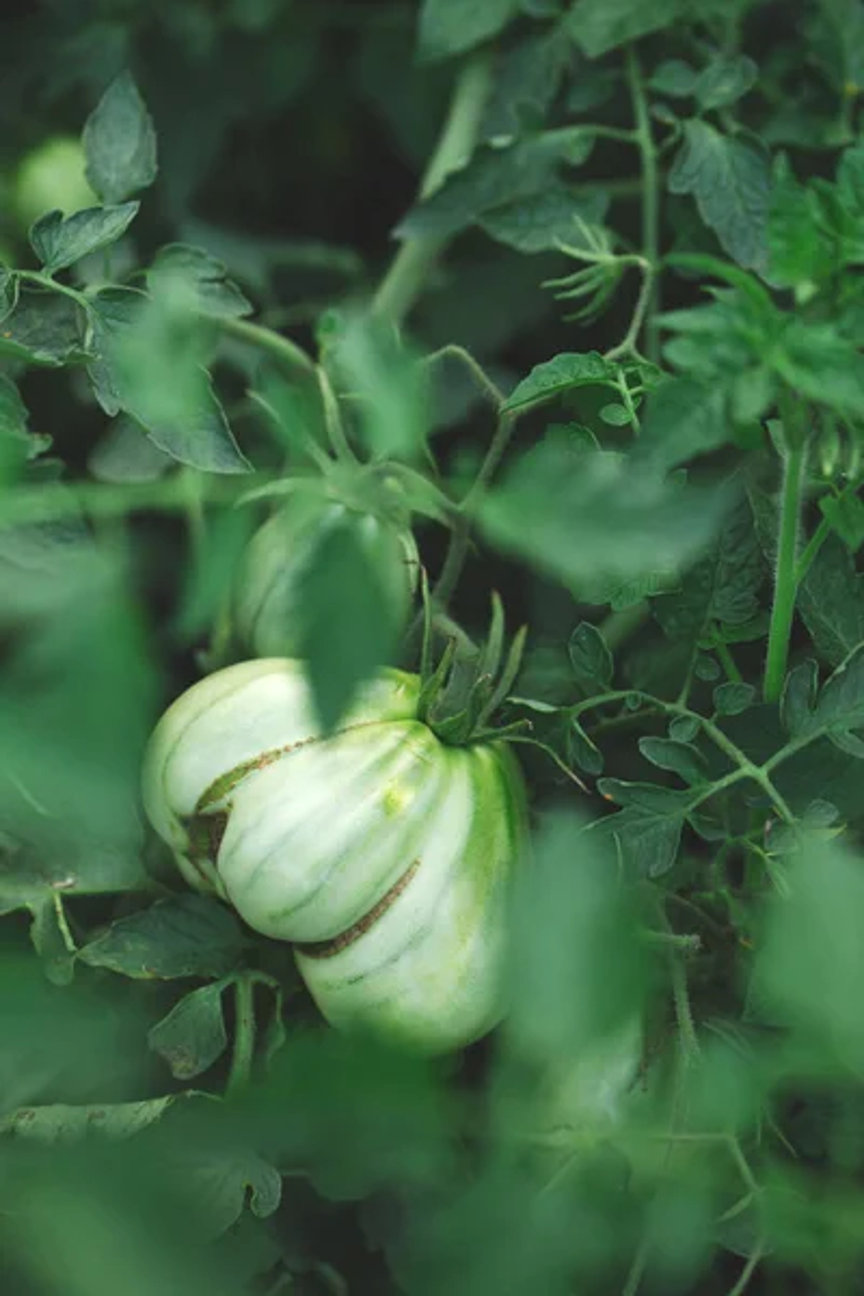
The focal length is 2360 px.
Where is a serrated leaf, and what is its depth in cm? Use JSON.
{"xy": [597, 519], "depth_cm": 42.7}
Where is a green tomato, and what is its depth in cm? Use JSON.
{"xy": [346, 845], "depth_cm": 54.5}
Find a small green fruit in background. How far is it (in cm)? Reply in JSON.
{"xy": [52, 182], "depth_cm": 71.9}
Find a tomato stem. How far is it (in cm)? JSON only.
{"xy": [785, 554], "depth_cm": 52.6}
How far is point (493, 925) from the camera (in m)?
0.553
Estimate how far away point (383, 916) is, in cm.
55.0
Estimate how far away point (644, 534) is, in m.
0.426
